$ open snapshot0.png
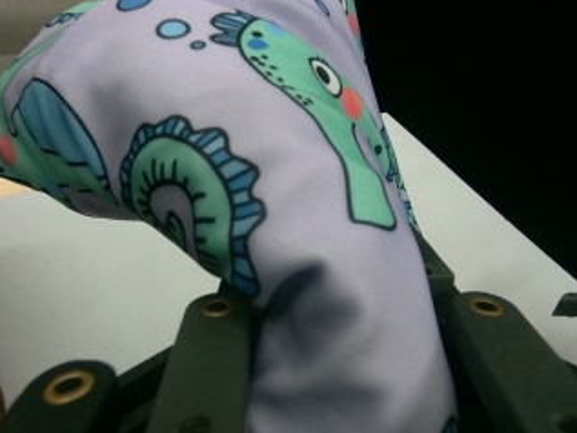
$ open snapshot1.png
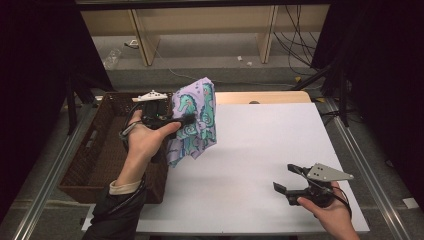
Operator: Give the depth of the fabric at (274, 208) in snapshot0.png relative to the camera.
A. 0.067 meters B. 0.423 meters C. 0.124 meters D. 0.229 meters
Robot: A
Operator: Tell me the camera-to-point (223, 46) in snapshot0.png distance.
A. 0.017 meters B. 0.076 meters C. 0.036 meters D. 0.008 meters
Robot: B
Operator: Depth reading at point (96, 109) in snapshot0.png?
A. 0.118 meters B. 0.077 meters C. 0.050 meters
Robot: B
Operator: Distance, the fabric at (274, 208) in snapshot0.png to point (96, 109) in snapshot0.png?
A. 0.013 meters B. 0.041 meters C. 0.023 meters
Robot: B
